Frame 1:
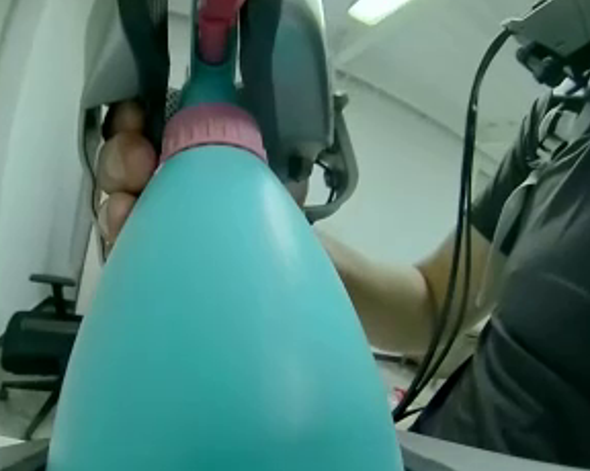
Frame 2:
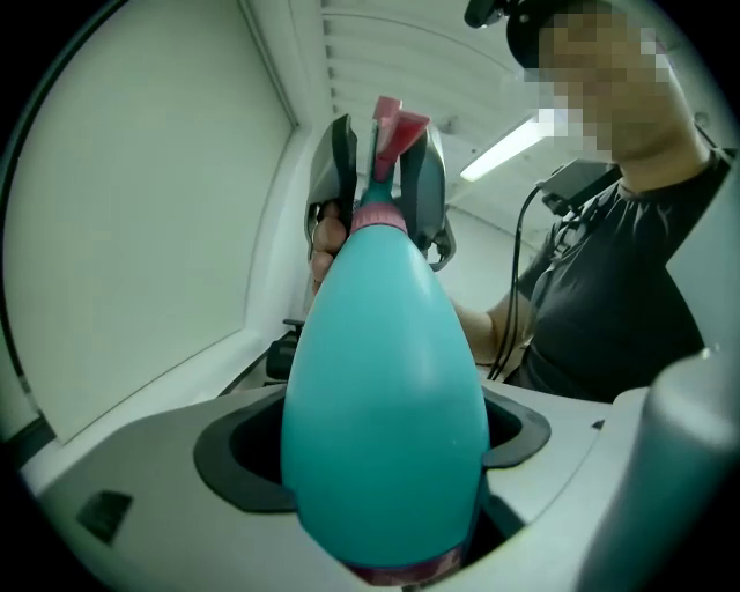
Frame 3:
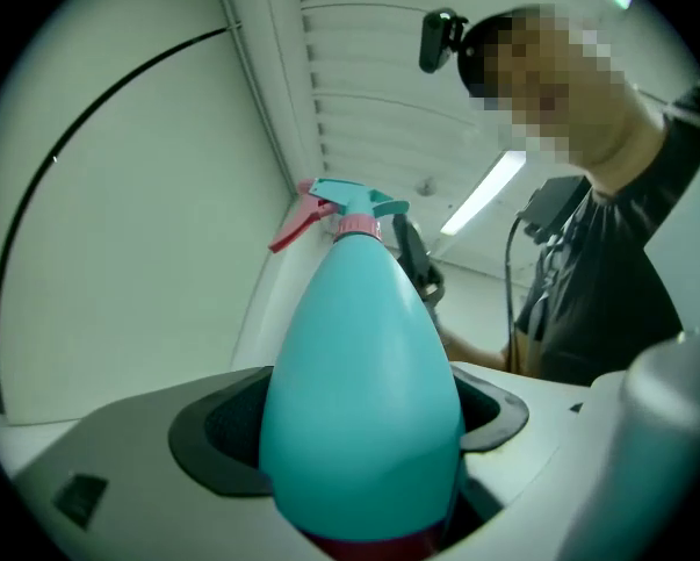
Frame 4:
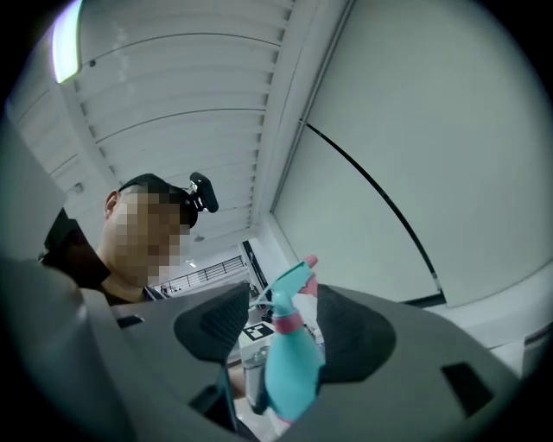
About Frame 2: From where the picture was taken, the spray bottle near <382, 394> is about 0.06m away.
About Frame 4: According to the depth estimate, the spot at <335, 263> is 1.52m from the camera.
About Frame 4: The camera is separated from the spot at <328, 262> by 1.62m.
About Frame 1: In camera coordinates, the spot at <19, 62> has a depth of 1.15m.
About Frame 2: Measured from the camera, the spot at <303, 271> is 2.51m away.
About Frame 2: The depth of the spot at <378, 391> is 0.06m.
